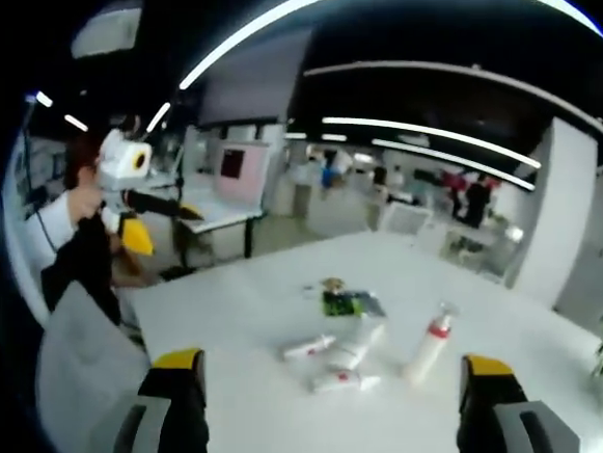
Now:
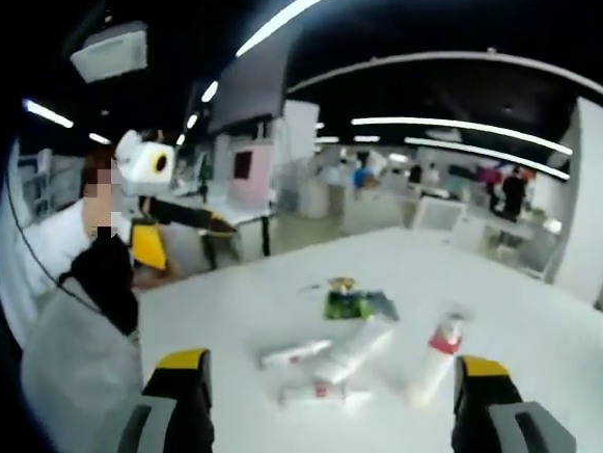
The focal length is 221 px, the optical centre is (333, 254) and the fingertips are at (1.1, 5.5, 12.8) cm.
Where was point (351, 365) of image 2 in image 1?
[359, 354]
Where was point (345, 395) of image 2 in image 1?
[360, 379]
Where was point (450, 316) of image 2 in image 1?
[443, 311]
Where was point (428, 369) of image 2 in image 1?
[422, 353]
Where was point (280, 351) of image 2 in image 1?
[299, 345]
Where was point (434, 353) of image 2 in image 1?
[429, 339]
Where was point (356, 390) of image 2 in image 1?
[368, 374]
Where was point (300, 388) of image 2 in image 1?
[322, 375]
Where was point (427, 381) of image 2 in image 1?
[421, 364]
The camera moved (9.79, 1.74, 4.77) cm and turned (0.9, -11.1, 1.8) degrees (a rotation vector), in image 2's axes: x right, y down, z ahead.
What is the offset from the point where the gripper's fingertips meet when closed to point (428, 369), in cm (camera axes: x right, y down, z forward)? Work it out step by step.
In image 1: (422, 353)
Lens distortion: too large to triangulate
Estimated depth ≈ 23.1 cm
Right of the camera ≈ 11.9 cm
Down from the camera ≈ 14.4 cm
From the fingertips = (right, down, depth) − fingertips = (11.9, 14.4, 23.1) − (1.1, 5.5, 12.8) = (10.8, 8.9, 10.3) cm
Between the fingers? no
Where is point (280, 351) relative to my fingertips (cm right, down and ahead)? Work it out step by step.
In image 1: (299, 345)
Lens distortion: small
With the camera's turn undone = (299, 345) rotated by (-0.9, 11.1, -1.8) degrees = (345, 349)
Parallax in x = 345 − 280 = 65 px
Pixels from centre = 345 − 333 = 12 px
Depth = (focal length × move right − pixels from centre × move ahead) / parallax = (221 × 9.79 − 12 × 4.77) / 65 = (2163.59 − 57.24) / 65 = 2106.35 / 65 = 32.4 cm
Right of the camera ≈ -8.5 cm
Down from the camera ≈ 15.7 cm
From the fingertips = (right, down, depth) − fingertips = (-8.5, 15.7, 32.4) − (1.1, 5.5, 12.8) = (-9.6, 10.2, 19.6) cm
Between the fingers? no
